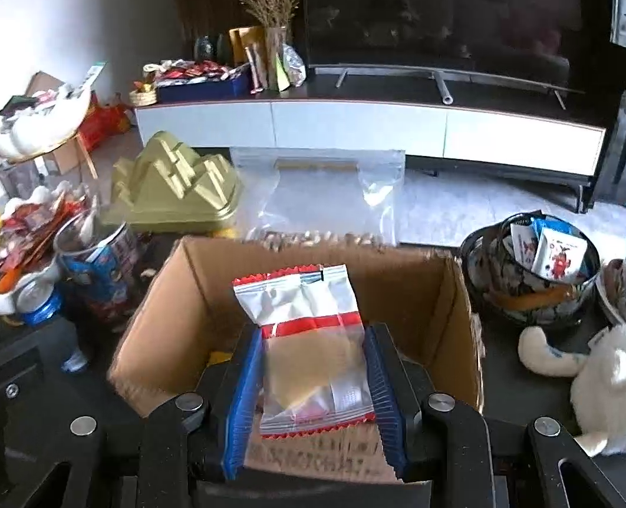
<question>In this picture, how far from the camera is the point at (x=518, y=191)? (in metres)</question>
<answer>1.37 meters</answer>
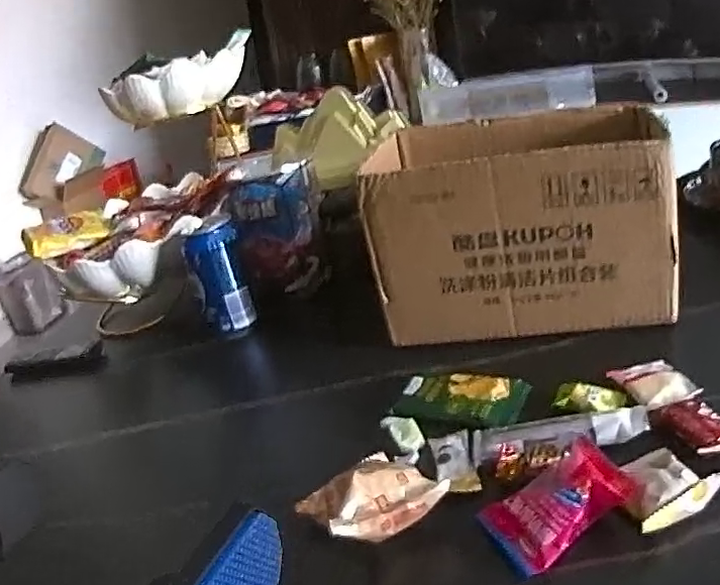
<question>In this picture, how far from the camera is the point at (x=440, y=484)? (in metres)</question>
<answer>0.32 meters</answer>
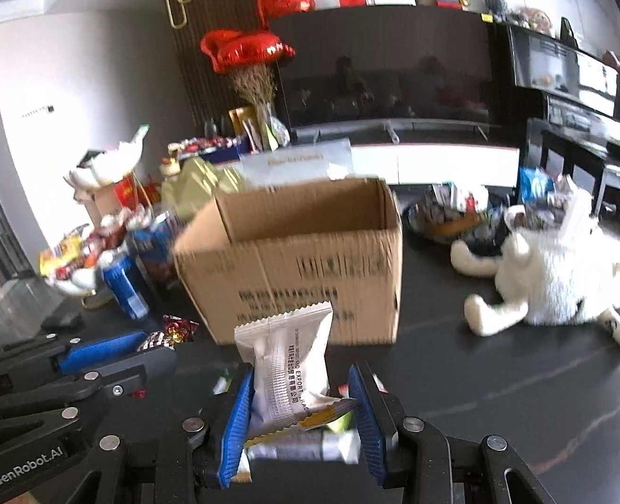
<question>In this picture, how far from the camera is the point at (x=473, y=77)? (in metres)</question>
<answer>1.23 meters</answer>
